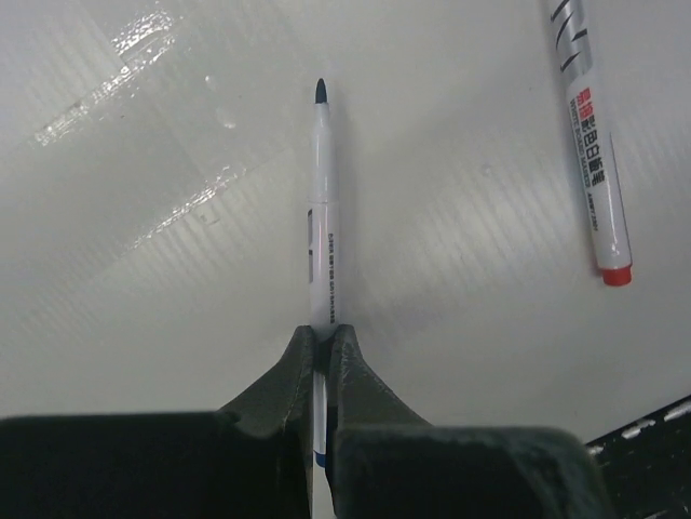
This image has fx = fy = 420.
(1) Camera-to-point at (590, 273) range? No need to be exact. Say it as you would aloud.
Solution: One hundred fifty-one millimetres
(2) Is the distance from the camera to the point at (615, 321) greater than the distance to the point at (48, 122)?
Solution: Yes
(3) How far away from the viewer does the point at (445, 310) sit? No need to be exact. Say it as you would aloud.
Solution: One hundred fifty-six millimetres
